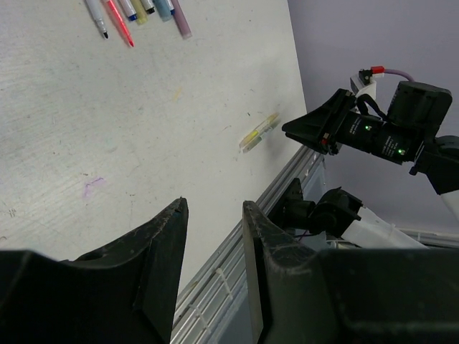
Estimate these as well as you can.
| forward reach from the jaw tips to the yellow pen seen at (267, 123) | 13.7 in |
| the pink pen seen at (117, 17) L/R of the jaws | left |
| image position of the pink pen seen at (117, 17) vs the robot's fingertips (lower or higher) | higher |
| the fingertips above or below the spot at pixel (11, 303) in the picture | above |
